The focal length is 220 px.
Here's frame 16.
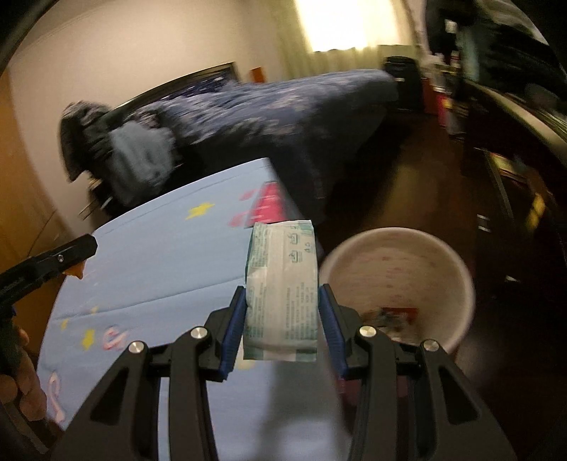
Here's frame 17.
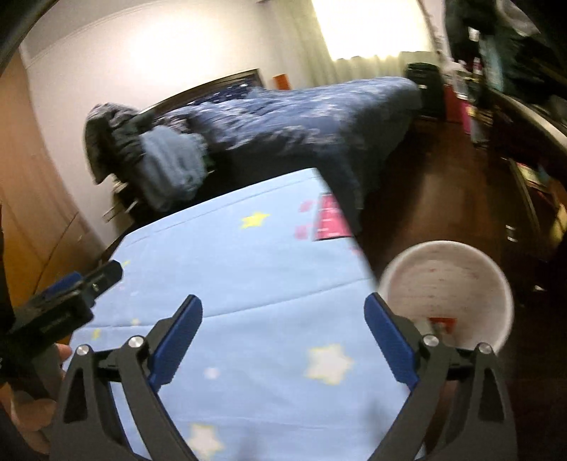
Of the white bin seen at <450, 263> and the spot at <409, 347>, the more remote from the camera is the white bin seen at <450, 263>.
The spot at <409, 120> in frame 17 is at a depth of 132.2 cm.
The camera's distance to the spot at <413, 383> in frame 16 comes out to 5.5 cm.
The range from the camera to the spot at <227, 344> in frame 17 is 19.7 cm.
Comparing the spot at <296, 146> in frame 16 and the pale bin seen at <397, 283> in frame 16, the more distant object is the spot at <296, 146> in frame 16.
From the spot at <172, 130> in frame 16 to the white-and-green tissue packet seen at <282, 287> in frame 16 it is 101.0 cm.
